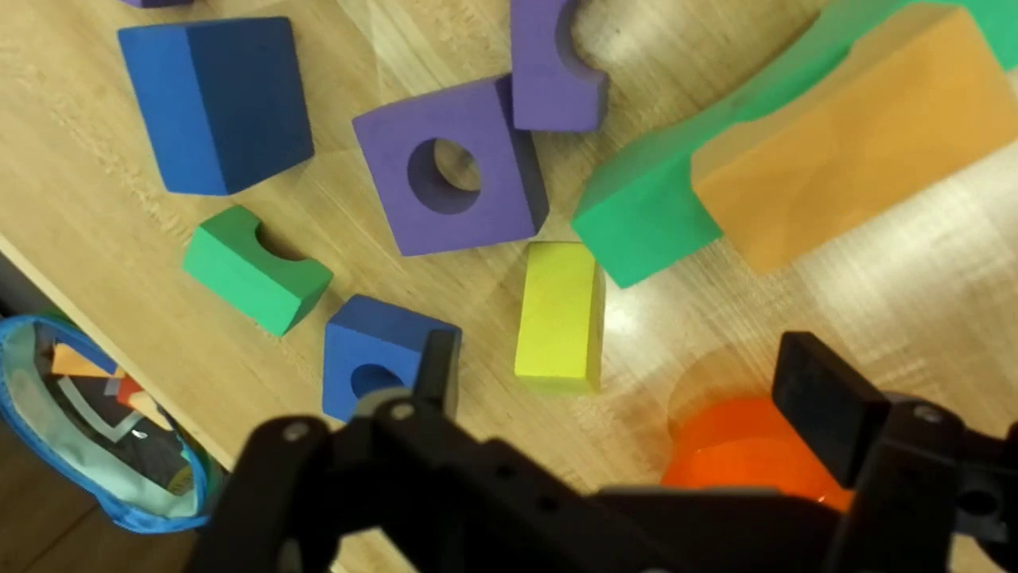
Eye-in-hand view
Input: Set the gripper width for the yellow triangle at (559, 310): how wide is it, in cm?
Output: Best guess: 4.6cm.
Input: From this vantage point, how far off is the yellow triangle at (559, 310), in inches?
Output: The camera is 12.1in from the yellow triangle at (559, 310).
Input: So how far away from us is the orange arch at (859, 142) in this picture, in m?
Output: 0.157m.
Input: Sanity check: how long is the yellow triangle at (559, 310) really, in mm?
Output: It comes to about 83mm.
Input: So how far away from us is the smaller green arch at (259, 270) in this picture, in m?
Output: I'd say 0.346m.
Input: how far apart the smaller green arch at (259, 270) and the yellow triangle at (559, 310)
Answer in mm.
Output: 180mm
